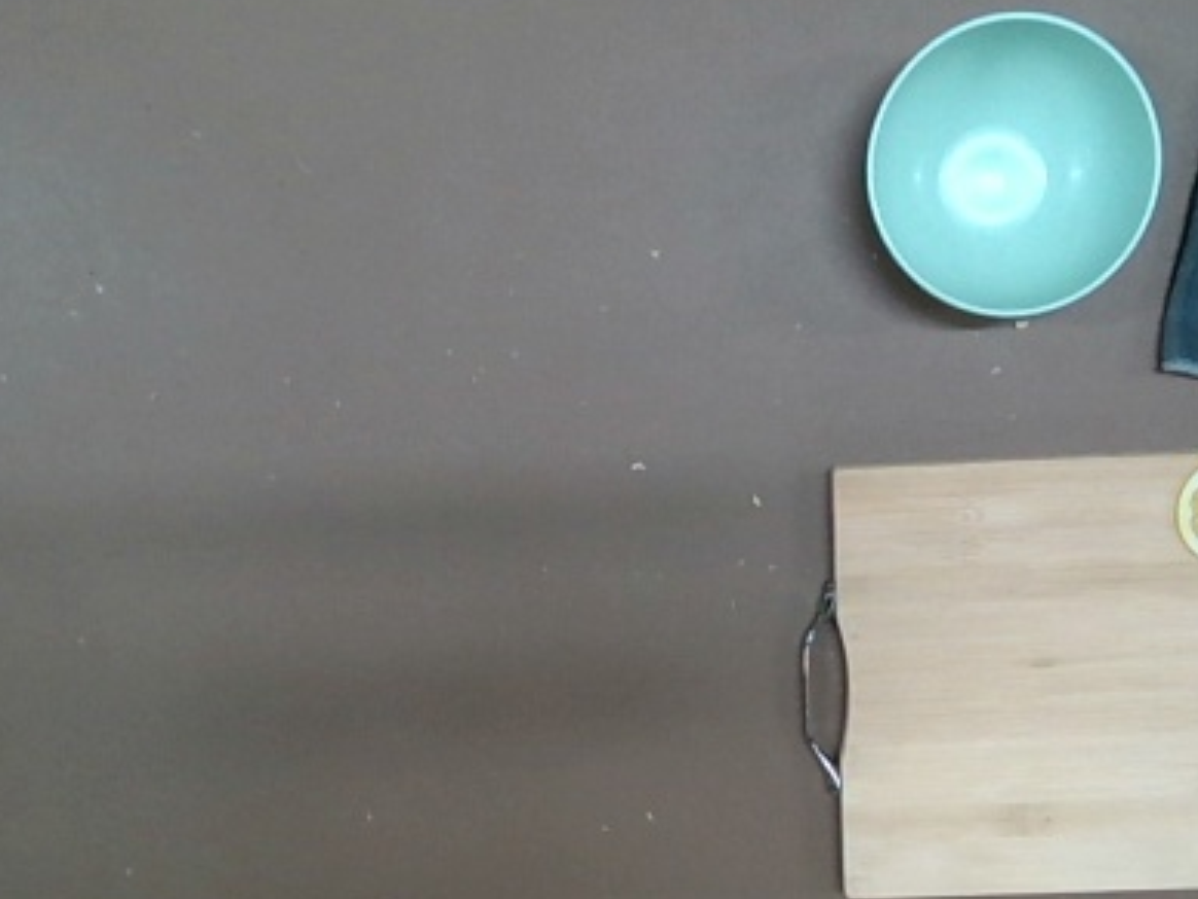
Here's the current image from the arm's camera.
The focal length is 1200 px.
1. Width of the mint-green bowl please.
About 13.2 centimeters, judging by the image.
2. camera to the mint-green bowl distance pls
Its depth is about 57.2 centimeters.
